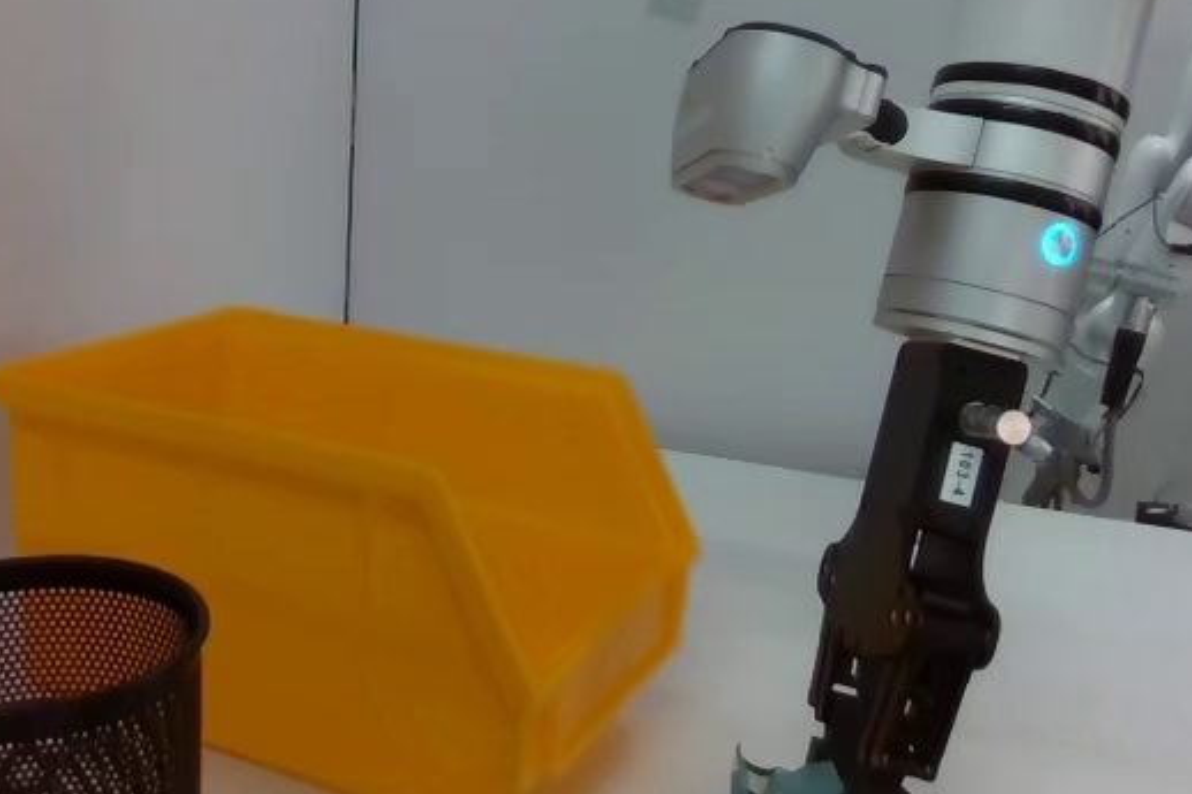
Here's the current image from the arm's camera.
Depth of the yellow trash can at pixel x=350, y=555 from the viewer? 41.9 cm
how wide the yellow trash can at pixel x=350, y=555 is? 23.7 cm
